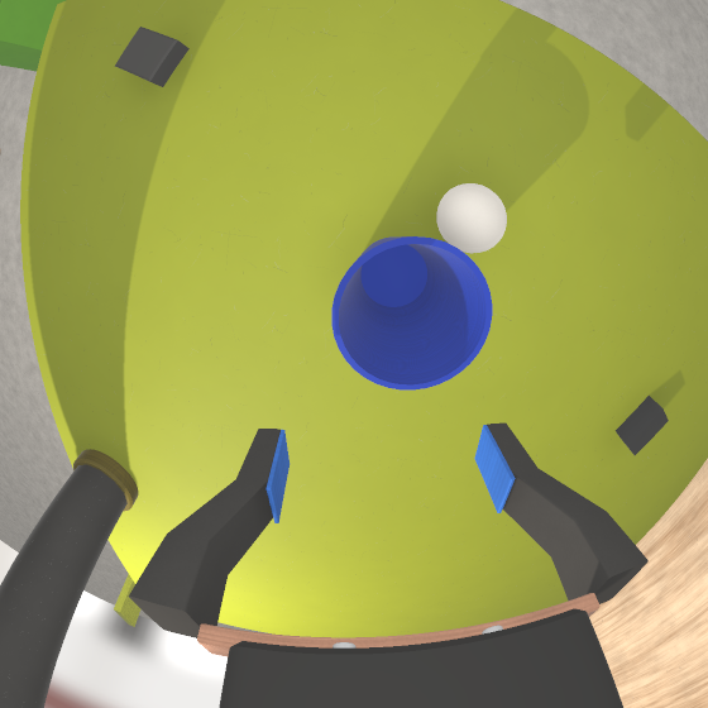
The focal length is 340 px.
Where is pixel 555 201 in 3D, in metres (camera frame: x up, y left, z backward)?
(0.107, -0.142, -0.196)

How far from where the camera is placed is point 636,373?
25.9 centimetres

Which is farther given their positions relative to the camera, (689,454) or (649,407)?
(689,454)

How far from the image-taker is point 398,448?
0.291m

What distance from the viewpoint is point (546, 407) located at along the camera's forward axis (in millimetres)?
274

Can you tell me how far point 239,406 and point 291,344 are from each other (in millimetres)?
75

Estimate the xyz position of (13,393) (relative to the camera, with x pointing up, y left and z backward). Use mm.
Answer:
(-229, 1955, -1263)

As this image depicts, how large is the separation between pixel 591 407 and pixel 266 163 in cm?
34.5

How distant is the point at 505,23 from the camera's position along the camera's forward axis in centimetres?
13.8

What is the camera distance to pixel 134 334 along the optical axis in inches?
9.57

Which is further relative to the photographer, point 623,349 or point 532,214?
point 623,349

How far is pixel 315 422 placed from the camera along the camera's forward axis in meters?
0.279

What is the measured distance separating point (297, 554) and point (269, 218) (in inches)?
14.92

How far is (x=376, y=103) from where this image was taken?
0.173m

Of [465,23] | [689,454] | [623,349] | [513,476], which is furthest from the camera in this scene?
[689,454]

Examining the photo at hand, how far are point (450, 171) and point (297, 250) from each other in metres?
0.113

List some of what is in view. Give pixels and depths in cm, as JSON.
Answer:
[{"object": "block", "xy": [152, 56], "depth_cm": 13.3}, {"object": "ball", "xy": [472, 218], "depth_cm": 16.7}, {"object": "cup", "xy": [411, 312], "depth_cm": 21.7}]

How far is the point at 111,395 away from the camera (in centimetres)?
27.1
